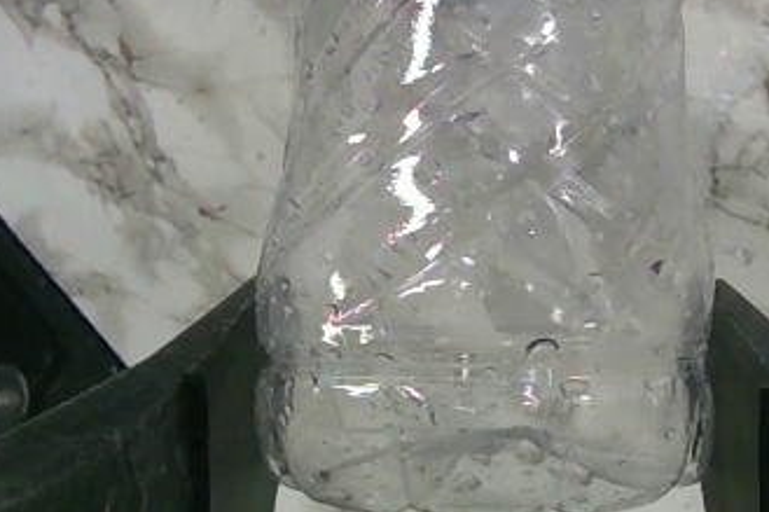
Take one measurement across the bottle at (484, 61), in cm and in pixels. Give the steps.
Real size ≈ 4.6 cm
Opposite edges: (298, 61), (683, 61)
Size in pixels = 683 - 298 = 385 px
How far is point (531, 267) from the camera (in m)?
0.11
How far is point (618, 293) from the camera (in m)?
0.11
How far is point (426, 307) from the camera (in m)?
0.11
